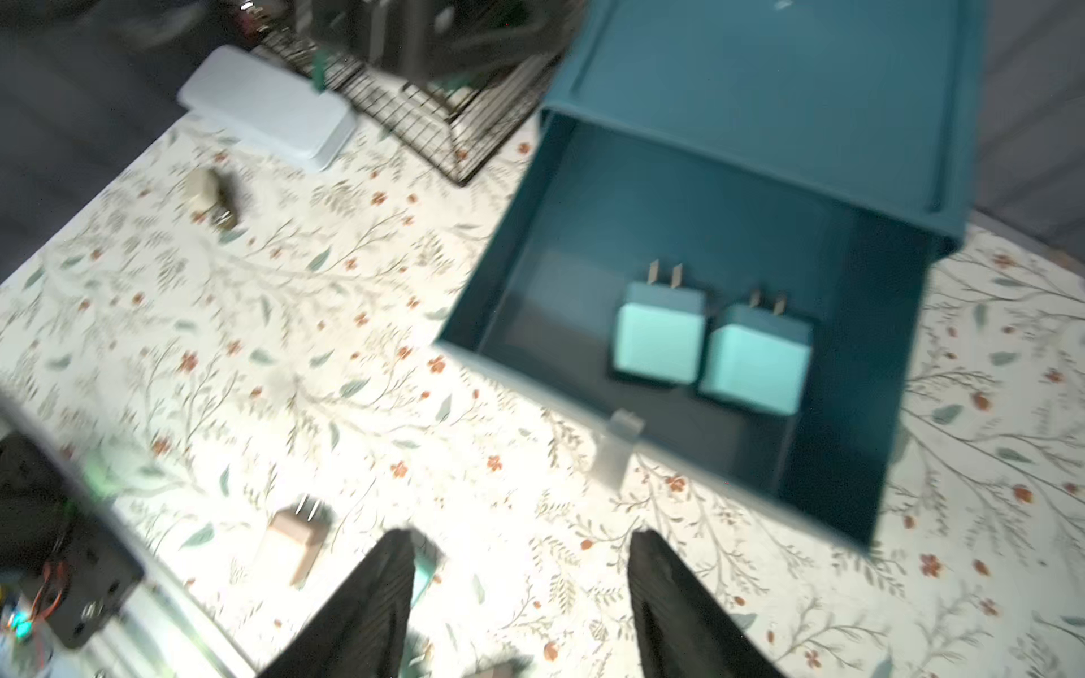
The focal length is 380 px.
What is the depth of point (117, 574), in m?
0.328
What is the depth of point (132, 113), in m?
0.458
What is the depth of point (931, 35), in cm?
18.3
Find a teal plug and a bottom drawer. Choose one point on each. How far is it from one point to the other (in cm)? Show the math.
Teal plug: at (661, 314), depth ≈ 19.3 cm
Bottom drawer: at (559, 260), depth ≈ 22.3 cm
Offset across the image ≈ 5.8 cm
Depth offset = 22.3 − 19.3 = 3.0 cm
Straight-line distance = √(offset across the image² + depth offset²) = √(5.8² + 3.0²) = 6.5 cm
